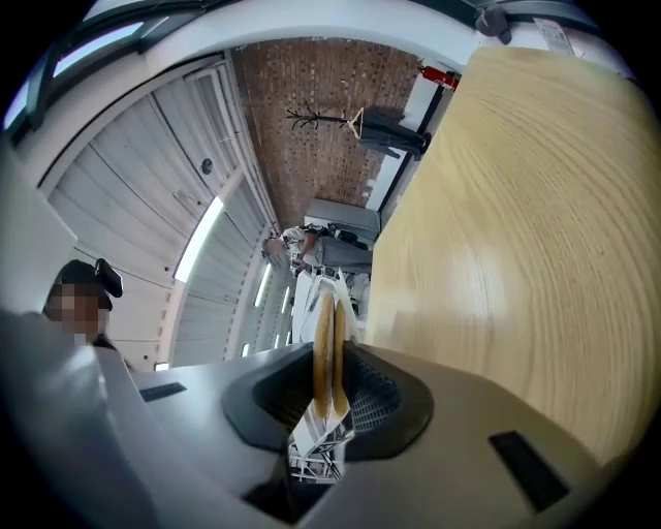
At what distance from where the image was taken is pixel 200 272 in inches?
83.89

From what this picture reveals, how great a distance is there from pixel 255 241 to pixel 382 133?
12.136ft

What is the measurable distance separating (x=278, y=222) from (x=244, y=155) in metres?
2.302

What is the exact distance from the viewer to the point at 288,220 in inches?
164.48

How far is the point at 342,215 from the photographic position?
3060 mm

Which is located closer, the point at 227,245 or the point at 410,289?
the point at 410,289

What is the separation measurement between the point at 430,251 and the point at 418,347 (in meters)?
0.147

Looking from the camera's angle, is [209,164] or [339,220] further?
[339,220]

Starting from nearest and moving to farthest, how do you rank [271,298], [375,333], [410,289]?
[410,289] < [375,333] < [271,298]

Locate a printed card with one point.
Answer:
(311,455)

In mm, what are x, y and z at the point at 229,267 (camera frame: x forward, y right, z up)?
(2957, -2195, -36)

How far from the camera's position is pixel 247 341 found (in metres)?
3.715

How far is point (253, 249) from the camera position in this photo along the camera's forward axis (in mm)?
3876

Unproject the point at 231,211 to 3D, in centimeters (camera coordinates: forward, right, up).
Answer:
(266.1, -199.2, 106.7)

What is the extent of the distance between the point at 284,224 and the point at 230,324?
3.060 meters

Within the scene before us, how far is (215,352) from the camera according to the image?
8.431 ft

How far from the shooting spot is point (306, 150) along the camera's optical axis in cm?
220.8

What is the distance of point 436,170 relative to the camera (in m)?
0.217
